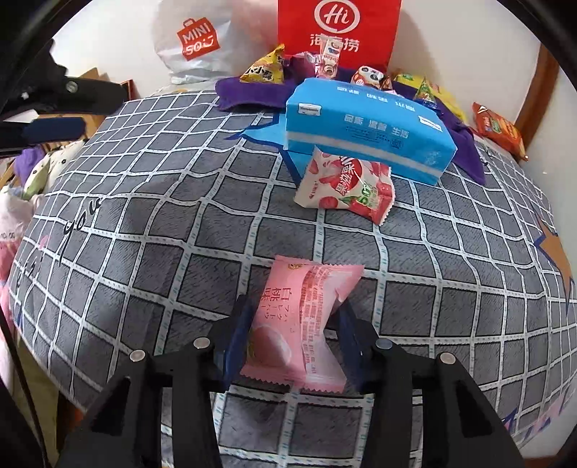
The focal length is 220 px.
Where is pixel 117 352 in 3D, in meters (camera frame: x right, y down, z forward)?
(-0.116, 0.071, 0.099)

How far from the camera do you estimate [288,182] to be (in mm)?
177

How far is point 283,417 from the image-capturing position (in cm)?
9.0

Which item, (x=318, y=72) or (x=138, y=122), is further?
(x=138, y=122)

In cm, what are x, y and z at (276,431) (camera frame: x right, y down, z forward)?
(-0.9, 9.8, 8.6)

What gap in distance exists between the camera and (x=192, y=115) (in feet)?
0.808

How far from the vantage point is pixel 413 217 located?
16.5 cm

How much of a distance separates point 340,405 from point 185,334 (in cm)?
9.5

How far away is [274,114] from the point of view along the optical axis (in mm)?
243

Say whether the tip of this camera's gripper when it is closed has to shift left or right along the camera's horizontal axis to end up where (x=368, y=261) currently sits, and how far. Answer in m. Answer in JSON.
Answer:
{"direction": "right", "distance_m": 0.045}

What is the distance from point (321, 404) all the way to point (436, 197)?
0.198 m

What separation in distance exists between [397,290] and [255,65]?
0.310 m

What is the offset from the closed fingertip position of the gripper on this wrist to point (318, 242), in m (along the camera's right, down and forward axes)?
(0.015, -0.038, 0.012)

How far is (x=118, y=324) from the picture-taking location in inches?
4.25

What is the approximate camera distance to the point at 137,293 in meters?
0.118

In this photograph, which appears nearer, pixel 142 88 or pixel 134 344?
pixel 134 344

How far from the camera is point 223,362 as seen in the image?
2.56 inches

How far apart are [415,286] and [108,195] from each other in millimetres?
277

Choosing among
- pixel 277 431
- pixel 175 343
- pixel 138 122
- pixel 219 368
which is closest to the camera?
pixel 219 368

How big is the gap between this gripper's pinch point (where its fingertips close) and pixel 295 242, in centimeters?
3.9

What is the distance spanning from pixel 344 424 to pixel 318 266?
0.090 meters

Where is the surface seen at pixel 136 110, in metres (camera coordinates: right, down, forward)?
(-0.280, -0.240, 0.266)

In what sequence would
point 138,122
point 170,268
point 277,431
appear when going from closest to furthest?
point 277,431, point 170,268, point 138,122

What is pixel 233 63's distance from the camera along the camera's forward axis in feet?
1.077

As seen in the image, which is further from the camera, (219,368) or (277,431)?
(277,431)

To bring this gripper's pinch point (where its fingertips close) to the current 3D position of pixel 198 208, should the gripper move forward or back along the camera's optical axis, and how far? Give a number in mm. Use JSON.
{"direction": "forward", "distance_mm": 22}

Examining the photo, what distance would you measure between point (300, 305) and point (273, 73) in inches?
11.81
